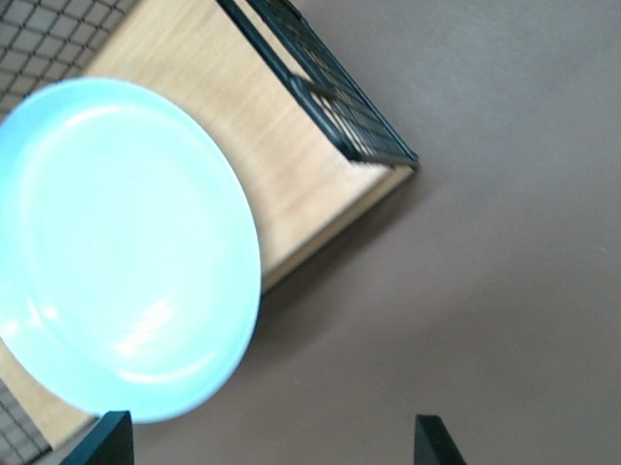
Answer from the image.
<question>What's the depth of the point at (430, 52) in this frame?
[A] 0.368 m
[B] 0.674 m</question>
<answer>A</answer>
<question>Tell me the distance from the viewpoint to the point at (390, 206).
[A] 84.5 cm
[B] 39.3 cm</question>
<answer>B</answer>
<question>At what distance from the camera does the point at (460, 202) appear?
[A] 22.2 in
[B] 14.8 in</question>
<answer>B</answer>
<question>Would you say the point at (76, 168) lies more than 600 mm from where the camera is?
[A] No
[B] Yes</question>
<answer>A</answer>
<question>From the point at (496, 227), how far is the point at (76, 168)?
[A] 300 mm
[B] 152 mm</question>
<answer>A</answer>
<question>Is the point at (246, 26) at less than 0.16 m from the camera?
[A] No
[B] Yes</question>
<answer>A</answer>
